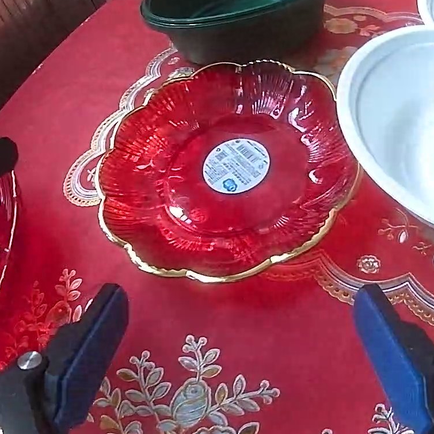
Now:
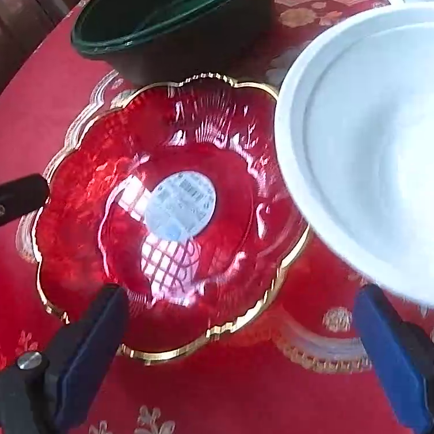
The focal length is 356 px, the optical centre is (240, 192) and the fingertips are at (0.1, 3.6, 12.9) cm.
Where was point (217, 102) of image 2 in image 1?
[276, 83]
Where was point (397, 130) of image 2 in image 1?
[423, 128]
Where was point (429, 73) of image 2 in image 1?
out of view
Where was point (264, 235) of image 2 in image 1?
[312, 193]
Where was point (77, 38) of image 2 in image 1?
[148, 11]
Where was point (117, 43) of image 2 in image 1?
[183, 22]
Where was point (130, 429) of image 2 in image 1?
[174, 356]
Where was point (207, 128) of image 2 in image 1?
[264, 104]
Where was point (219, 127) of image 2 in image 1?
[275, 104]
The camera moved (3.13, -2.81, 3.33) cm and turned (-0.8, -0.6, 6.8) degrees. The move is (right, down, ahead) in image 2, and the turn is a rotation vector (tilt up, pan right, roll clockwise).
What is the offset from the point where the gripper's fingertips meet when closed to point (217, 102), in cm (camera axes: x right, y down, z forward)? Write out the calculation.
Match in image 1: (276, 83)
Lens distortion: small
With the camera's turn undone = (276, 83) rotated by (0.8, 0.6, -6.8) degrees = (266, 74)
Parallax in x = 266 − 217 = 49 px
Pixels from centre = 266 − 240 = 26 px
Depth = (focal length × move right − pixels from centre × move ahead) / parallax = (356 × 3.13 − 26 × 3.33) / 49 = (1114.28 − 86.58) / 49 = 1027.7 / 49 = 21.0 cm
Right of the camera ≈ -1.4 cm
Down from the camera ≈ -5.5 cm
From the fingertips = (right, down, depth) − fingertips = (-1.4, -5.5, 21.0) − (0.1, 3.6, 12.9) = (-1.5, -9.1, 8.1) cm
Between the fingers? no
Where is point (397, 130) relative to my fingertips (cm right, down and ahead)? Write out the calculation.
Match in image 1: (423, 128)
Lens distortion: too large to triangulate
Estimated depth ≈ 18.0 cm
Right of the camera ≈ 8.6 cm
Down from the camera ≈ -3.4 cm
From the fingertips = (right, down, depth) − fingertips = (8.6, -3.4, 18.0) − (0.1, 3.6, 12.9) = (8.5, -7.0, 5.1) cm
Between the fingers? no
